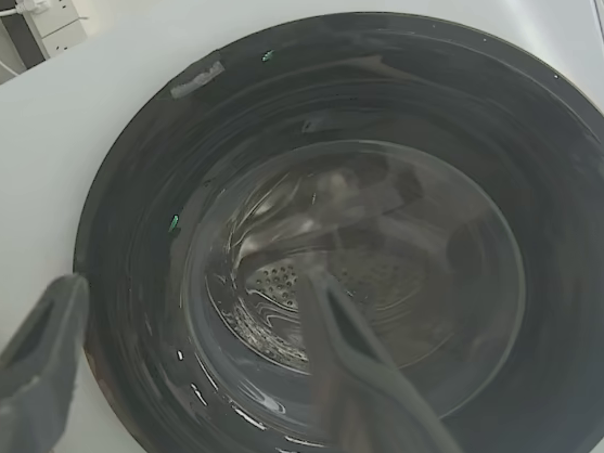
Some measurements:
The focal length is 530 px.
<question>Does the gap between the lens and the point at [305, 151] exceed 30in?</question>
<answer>No</answer>
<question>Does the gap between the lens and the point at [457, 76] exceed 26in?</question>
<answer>No</answer>
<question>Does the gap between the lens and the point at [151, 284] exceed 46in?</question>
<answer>No</answer>
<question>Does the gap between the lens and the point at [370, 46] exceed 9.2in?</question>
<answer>Yes</answer>
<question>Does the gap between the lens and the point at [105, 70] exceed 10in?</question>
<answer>Yes</answer>
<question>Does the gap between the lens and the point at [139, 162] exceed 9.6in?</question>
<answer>Yes</answer>
